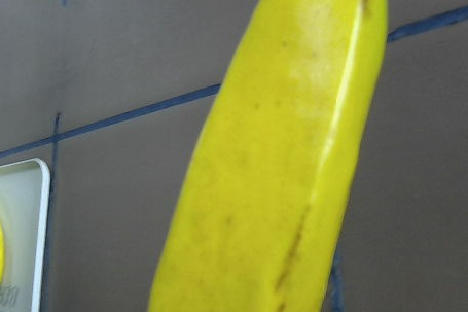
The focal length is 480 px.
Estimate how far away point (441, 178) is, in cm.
31.7
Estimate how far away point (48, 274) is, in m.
0.630
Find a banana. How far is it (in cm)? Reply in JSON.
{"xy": [240, 283], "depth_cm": 10.8}
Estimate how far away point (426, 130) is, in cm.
32.9
